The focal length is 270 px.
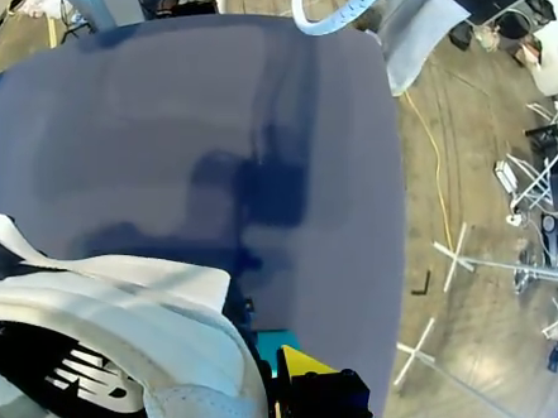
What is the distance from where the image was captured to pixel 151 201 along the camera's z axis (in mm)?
408

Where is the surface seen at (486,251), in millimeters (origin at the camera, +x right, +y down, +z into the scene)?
(1509, 243, 1488)

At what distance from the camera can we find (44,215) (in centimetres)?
36.5

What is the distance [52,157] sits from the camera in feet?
1.236

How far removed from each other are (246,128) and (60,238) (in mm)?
397

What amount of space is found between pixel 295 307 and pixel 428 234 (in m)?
1.266

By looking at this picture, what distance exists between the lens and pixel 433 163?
1.431 meters

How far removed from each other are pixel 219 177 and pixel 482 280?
1.964 m

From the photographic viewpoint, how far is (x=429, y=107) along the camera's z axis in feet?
4.852

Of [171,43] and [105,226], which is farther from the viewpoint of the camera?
[171,43]

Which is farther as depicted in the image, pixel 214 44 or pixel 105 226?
pixel 214 44

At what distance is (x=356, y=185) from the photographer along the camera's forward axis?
0.474m

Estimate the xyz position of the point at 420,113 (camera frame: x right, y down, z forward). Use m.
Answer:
(0.898, -0.632, 1.455)

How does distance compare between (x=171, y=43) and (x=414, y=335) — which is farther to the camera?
(x=414, y=335)

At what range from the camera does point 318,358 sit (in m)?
0.433

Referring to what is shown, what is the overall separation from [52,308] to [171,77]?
47.9 centimetres

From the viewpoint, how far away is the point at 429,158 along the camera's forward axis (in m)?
1.427
